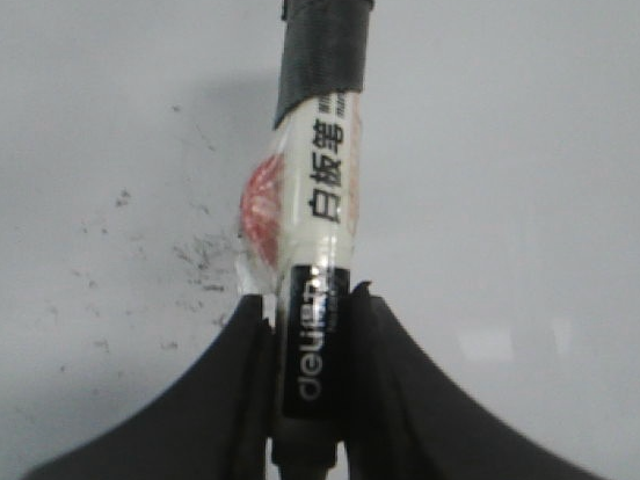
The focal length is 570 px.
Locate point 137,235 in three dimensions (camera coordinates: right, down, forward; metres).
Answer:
(-0.073, -0.002, 0.226)

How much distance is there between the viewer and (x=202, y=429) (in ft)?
0.237

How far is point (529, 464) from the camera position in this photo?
6.7 cm

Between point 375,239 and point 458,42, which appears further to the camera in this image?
point 375,239

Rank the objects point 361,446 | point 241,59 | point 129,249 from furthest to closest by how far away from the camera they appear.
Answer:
point 129,249 > point 241,59 > point 361,446

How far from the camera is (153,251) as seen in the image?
0.229 m

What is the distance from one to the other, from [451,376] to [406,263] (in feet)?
0.204

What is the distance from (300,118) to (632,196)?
0.577 feet

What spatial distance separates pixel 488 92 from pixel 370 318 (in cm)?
13.8

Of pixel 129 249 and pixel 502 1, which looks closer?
pixel 502 1

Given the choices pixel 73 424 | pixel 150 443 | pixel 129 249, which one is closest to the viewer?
pixel 150 443

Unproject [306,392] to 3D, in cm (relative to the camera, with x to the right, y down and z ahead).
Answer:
(-0.3, 2.8, 10.8)

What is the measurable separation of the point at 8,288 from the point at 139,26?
0.118 metres

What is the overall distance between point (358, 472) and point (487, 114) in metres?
0.158

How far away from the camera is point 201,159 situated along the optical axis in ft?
0.703

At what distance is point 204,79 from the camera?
0.661 feet

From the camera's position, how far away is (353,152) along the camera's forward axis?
120 millimetres

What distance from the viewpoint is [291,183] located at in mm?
117

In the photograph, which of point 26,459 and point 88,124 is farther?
point 26,459

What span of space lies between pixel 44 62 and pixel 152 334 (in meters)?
0.116

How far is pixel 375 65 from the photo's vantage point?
205 mm

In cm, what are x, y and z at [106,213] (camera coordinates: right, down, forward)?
(-8.3, -1.0, 22.1)

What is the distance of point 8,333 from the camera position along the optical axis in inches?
9.40
